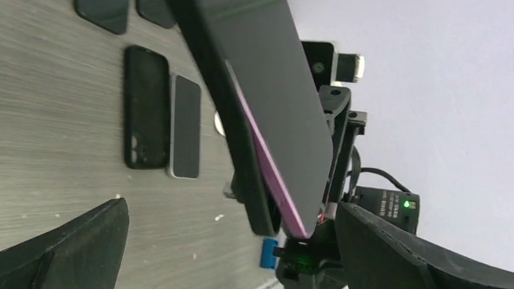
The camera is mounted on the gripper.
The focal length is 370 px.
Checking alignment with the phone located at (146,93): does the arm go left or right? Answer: left
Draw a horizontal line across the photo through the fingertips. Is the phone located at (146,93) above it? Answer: yes
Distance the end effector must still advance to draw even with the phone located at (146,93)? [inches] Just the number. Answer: 11.4
